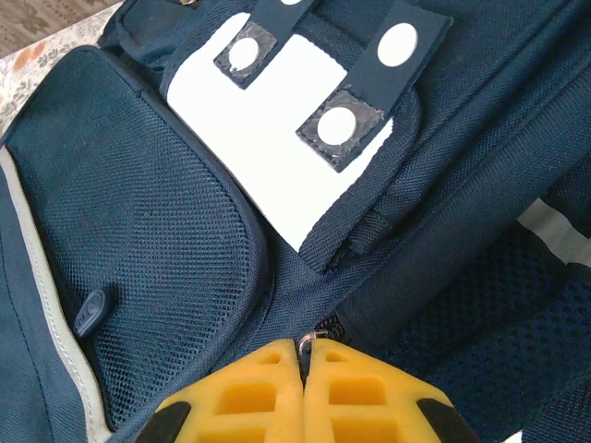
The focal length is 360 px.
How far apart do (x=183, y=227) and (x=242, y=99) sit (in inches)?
2.31

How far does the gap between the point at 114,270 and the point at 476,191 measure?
0.484 ft

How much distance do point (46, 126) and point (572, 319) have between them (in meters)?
0.287

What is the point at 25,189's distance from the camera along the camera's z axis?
0.714ft

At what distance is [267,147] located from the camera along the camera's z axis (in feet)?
0.453

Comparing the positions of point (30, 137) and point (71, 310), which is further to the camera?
point (30, 137)

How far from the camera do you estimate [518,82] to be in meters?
0.103

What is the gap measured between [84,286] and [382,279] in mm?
137

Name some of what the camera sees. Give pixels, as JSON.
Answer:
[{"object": "mesh pocket", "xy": [139, 204]}]

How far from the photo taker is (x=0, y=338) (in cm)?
18.0

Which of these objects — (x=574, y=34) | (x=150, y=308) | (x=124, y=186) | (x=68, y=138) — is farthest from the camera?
(x=68, y=138)

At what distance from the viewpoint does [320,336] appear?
0.354ft

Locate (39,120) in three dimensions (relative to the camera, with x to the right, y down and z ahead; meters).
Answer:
(-0.172, -0.067, 0.236)

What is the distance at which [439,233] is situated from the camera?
107mm

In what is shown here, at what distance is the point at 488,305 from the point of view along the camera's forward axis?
0.366 ft

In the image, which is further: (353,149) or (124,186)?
(124,186)

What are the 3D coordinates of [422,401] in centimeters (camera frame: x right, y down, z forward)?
(2.1, 3.1, 6.1)

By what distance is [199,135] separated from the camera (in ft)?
0.516
